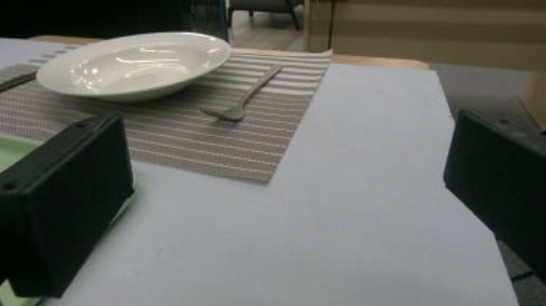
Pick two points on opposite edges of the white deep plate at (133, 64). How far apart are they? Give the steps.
Physical size ~ 19.4 cm
Edges: (36, 79), (227, 58)
Size in pixels = sqrt((227 - 36)**2 + (79 - 58)**2) = 192 px
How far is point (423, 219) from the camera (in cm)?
19.3
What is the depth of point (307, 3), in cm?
150.5
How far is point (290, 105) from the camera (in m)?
0.333
